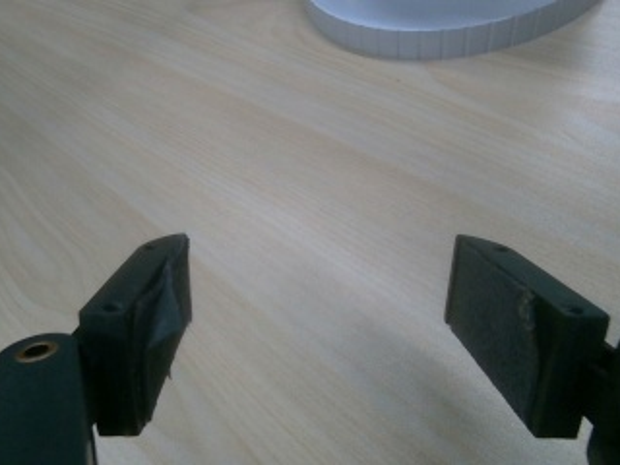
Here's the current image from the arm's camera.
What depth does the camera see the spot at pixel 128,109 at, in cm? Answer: 23.9 cm
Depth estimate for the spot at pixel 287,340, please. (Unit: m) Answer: 0.151 m
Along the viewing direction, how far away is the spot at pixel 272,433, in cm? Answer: 13.5 cm
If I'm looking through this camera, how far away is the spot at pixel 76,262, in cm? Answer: 18.7 cm
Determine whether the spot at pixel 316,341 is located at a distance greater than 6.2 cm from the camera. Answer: Yes
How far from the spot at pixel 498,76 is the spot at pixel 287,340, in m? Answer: 0.151 m
